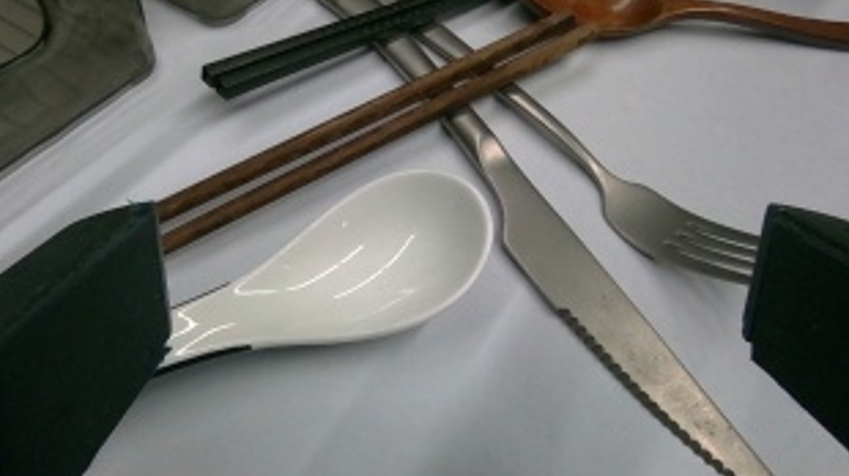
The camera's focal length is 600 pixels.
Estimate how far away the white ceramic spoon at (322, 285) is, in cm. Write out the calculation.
Physical span: about 3.0 cm
Opposite edges: (294, 241), (356, 337)
Span in pixels = sqrt((356 - 294)^2 + (337 - 241)^2) = 114 px
Distance from the camera = focal length * physical span / span in pixels = 600 * 3.0 / 114 = 15.8 cm
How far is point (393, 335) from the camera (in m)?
0.155
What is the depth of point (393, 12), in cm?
22.2
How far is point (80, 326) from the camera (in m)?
0.067
